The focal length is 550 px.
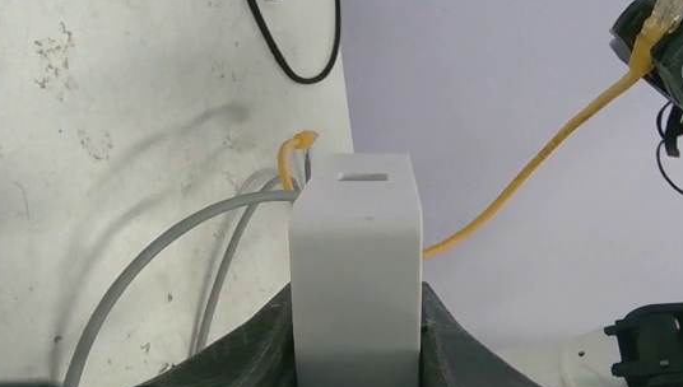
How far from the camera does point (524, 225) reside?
840mm

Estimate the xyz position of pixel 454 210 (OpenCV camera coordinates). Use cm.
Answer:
(17.8, 2.8, 85.8)

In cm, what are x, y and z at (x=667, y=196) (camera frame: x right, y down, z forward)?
(48.1, 0.4, 77.8)

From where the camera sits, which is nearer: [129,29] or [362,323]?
[362,323]

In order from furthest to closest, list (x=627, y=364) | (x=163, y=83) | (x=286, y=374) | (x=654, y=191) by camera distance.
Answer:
1. (x=654, y=191)
2. (x=627, y=364)
3. (x=163, y=83)
4. (x=286, y=374)

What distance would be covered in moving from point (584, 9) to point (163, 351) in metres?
0.660

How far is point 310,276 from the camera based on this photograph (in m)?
0.094

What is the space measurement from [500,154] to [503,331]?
1.043 feet

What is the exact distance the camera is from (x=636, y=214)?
79.7 cm

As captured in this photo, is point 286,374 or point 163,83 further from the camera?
point 163,83

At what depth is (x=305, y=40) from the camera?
0.627m

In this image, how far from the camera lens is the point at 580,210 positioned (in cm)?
81.2

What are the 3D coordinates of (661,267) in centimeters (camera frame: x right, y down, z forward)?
(50.2, 11.6, 81.9)

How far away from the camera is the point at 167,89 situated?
1.232 ft

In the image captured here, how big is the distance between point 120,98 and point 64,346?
0.140 metres

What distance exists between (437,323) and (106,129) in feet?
0.876

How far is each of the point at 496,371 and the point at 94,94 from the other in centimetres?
28.8

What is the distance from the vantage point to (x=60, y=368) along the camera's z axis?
0.903 feet

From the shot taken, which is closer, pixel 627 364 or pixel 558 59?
pixel 627 364

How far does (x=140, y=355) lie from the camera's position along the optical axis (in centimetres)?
33.4

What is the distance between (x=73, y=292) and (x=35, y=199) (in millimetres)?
52

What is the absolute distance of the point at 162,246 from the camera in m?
0.338

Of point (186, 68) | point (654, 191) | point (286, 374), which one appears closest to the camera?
point (286, 374)
